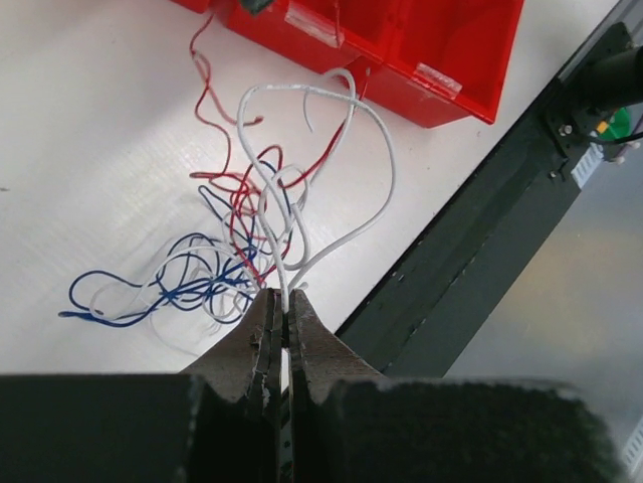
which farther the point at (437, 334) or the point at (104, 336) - The point at (437, 334)
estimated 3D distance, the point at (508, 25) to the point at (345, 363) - 16.2 in
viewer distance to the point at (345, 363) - 3.3 in
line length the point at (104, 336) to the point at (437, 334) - 12.8 in
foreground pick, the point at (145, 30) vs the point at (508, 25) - The point at (145, 30)
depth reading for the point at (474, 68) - 16.4 in
